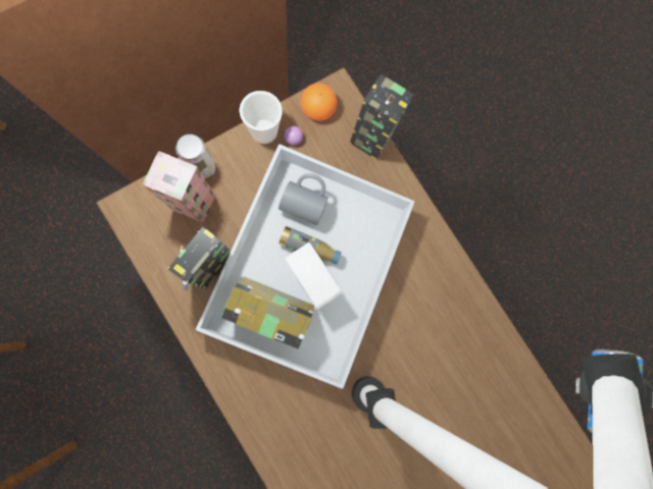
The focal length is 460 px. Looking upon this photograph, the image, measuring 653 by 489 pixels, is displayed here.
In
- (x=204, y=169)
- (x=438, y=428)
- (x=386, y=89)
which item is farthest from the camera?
(x=204, y=169)

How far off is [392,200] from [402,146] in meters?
0.89

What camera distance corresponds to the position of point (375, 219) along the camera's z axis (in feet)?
3.33

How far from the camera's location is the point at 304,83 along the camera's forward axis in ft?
5.96

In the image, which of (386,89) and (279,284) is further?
(279,284)

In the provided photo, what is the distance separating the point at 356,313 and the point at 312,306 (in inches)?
3.98

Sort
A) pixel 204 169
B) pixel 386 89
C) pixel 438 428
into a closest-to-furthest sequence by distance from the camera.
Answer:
pixel 438 428
pixel 386 89
pixel 204 169

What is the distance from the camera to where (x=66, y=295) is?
64.48 inches

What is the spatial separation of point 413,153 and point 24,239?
1.45 m

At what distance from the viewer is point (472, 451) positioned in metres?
0.47

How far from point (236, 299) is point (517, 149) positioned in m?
1.44

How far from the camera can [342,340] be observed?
3.182 feet

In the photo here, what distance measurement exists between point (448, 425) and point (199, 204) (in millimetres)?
682

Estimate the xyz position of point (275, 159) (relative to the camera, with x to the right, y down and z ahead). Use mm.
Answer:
(-103, -174, 949)

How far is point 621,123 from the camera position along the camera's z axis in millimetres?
1893

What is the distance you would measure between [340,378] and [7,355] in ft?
4.24

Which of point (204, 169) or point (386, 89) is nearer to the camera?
point (386, 89)

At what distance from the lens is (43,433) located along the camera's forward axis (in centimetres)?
156.9

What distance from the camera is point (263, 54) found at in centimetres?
136.4

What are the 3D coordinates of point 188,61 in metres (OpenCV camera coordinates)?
(-0.353, -0.468, 1.195)

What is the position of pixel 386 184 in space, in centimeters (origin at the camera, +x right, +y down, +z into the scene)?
(13.4, -13.3, 103.0)

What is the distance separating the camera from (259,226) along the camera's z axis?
0.99 meters
